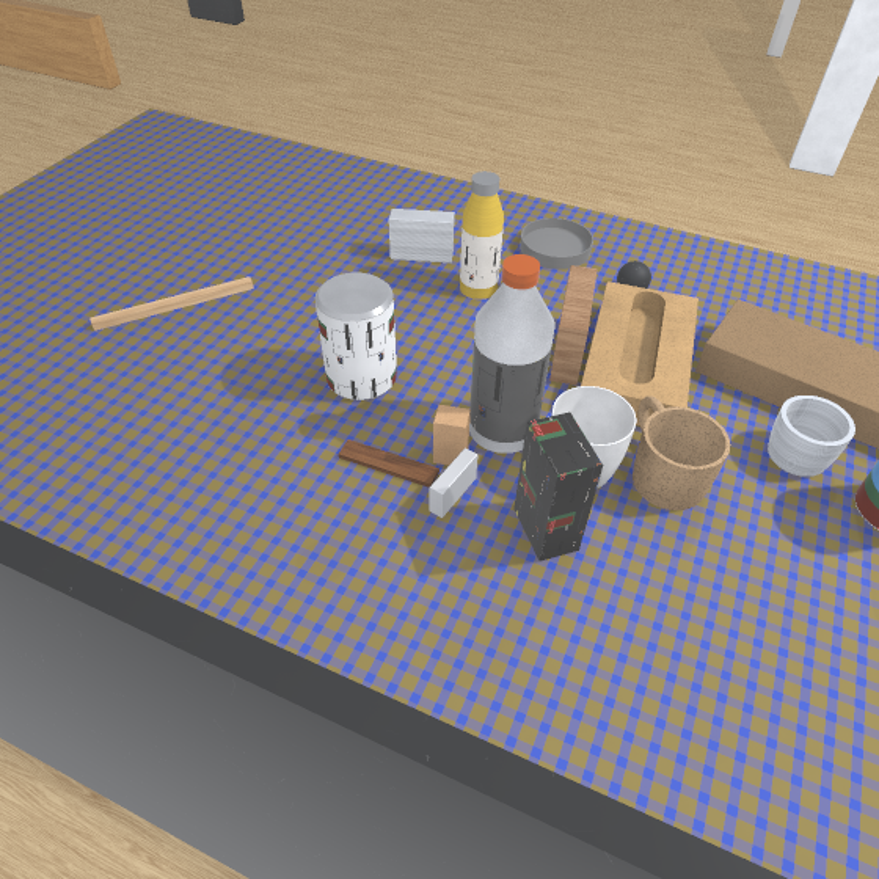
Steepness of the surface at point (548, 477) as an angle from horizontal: 89°
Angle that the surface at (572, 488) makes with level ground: 90°
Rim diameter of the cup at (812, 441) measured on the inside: 2.2 inches
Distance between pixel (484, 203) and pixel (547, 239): 7.5 inches
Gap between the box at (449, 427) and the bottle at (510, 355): 0.5 inches
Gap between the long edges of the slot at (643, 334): 1.4 inches
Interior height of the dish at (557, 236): 0.5 inches
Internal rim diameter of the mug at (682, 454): 2.6 inches
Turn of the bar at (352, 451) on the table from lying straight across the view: 22°
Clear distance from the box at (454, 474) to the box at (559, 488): 1.9 inches
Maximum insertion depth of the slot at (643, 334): 0.9 inches
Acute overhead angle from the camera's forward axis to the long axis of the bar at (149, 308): 63°
